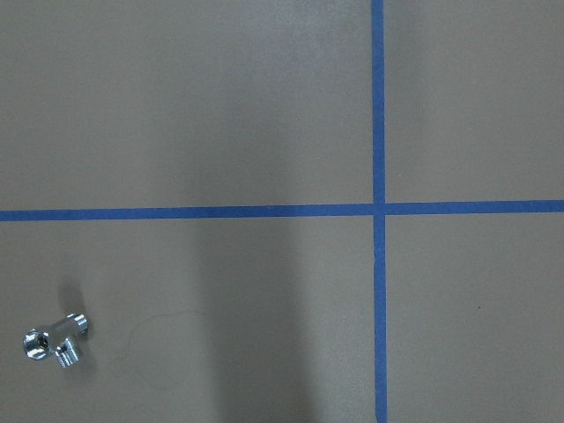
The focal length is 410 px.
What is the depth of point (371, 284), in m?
0.352
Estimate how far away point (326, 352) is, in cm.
35.8
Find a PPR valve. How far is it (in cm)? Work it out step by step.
Pixel: (57, 339)
Endpoints: (51, 325), (67, 366)
Size in pixels = sqrt((67 - 51)**2 + (366 - 325)**2) = 44 px
Real size ~ 3.9 cm
Distance = focal length * real size / size in pixels = 410 * 3.9 / 44 = 36.3 cm
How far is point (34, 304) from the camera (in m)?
0.385
